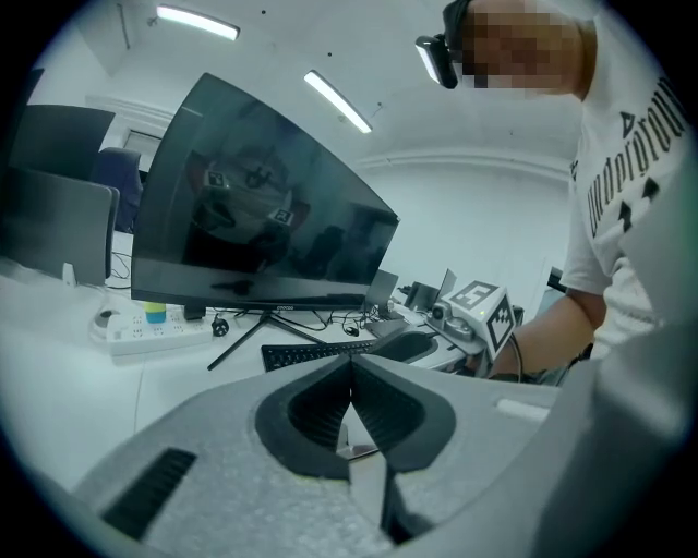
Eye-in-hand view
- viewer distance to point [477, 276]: 1.8 metres
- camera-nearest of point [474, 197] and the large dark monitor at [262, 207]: the large dark monitor at [262, 207]
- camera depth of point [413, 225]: 2.5 metres
